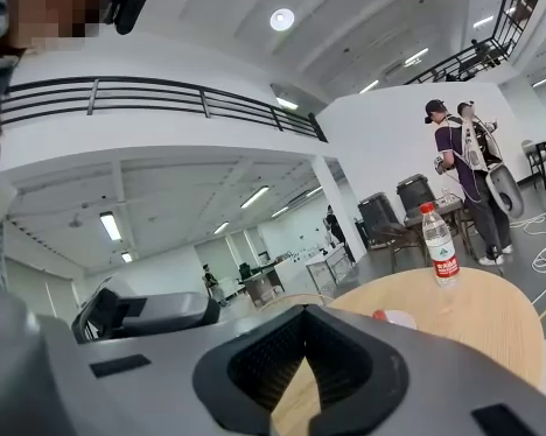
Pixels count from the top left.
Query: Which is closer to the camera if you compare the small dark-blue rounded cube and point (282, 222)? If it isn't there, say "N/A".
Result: N/A
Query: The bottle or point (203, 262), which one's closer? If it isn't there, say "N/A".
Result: bottle
